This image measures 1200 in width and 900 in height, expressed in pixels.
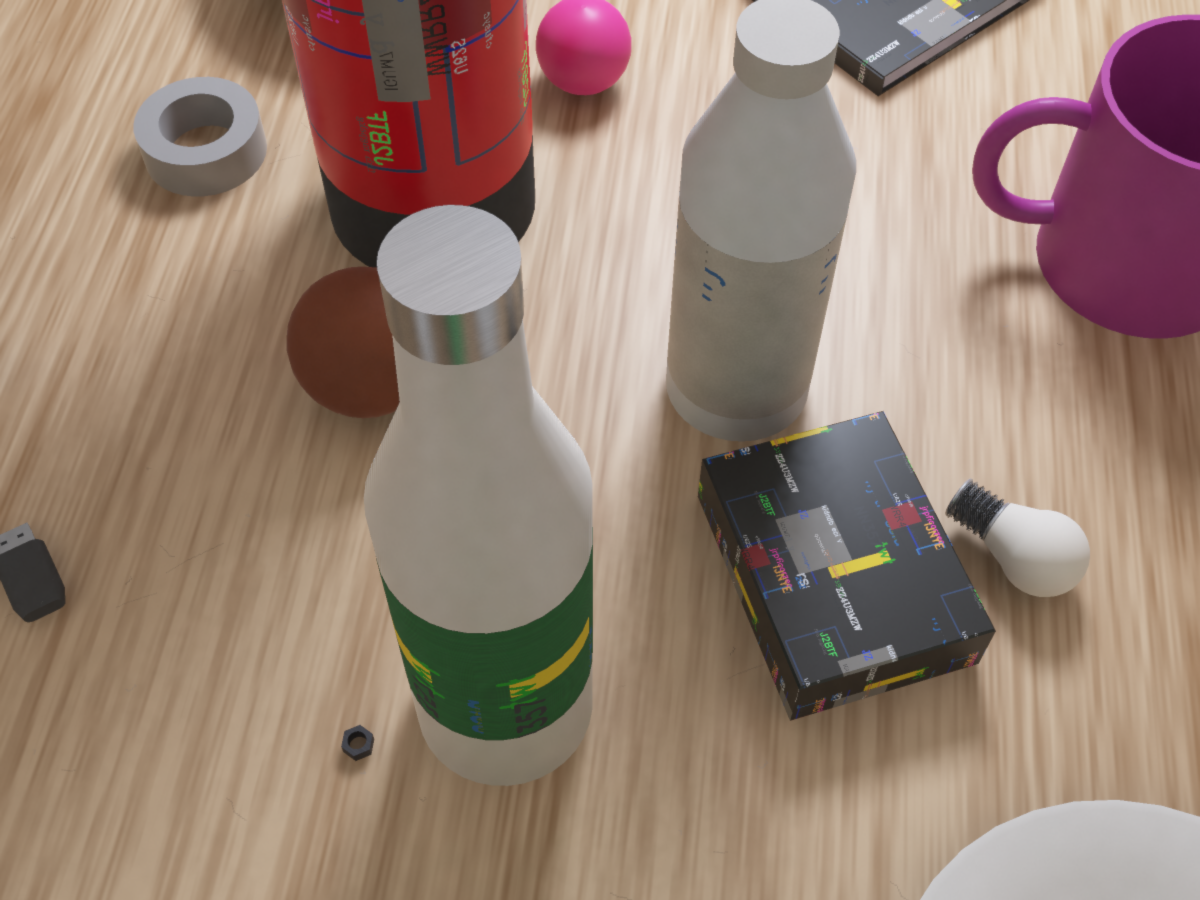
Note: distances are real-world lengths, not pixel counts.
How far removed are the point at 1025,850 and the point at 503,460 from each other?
0.745ft

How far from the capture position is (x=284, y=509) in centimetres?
53.6

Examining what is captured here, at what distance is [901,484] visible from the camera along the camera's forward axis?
511 millimetres

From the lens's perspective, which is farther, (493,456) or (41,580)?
(41,580)

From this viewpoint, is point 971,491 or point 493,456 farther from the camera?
point 971,491

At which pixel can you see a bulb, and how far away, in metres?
(1024, 540), 0.500 metres

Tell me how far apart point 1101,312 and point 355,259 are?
305 millimetres

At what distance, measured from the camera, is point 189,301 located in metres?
0.59

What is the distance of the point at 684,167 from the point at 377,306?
12.6 centimetres

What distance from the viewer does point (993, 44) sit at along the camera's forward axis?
0.68m

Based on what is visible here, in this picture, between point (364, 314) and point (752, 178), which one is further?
point (364, 314)

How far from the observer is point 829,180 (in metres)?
0.45

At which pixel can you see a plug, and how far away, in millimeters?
(29, 574), 512 millimeters

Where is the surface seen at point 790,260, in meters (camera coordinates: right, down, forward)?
(0.061, -0.061, 0.467)

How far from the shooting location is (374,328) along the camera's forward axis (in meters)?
0.52

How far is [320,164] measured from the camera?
0.57 m

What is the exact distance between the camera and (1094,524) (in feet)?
1.75

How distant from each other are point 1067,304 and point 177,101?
1.269 feet

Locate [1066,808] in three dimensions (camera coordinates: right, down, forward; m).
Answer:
(0.147, 0.113, 0.456)
